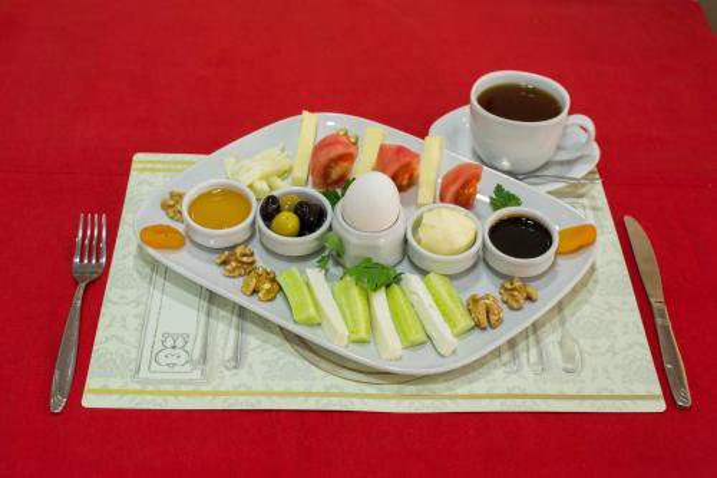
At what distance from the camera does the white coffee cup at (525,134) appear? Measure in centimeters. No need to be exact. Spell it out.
Eighty-five centimetres
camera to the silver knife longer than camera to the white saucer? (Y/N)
N
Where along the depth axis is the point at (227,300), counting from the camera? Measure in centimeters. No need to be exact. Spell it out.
Seventy-eight centimetres
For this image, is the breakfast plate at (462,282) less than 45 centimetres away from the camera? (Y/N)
N
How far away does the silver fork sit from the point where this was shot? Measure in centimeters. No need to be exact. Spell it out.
Seventy-six centimetres
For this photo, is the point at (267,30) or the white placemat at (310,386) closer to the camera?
The white placemat at (310,386)
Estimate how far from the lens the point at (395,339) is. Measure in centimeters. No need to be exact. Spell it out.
Seventy-three centimetres
